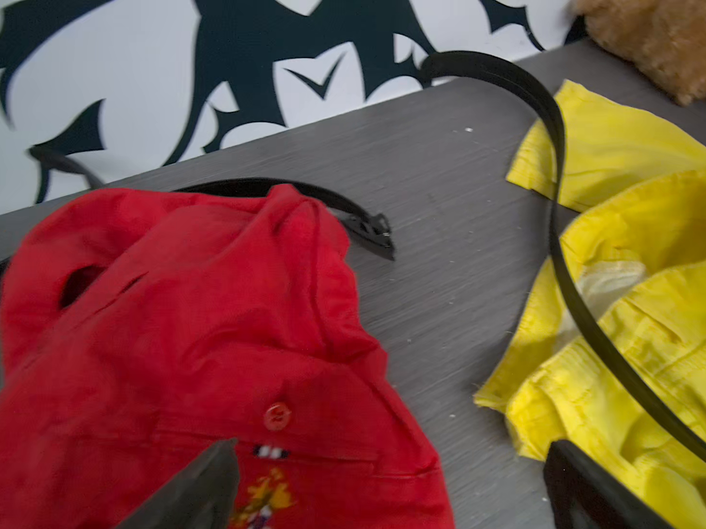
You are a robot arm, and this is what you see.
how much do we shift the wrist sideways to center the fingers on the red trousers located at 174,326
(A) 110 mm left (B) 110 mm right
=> A
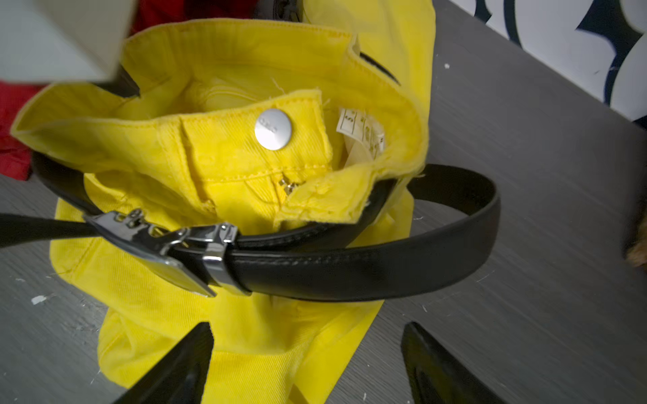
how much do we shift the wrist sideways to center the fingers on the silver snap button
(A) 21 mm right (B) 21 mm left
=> B
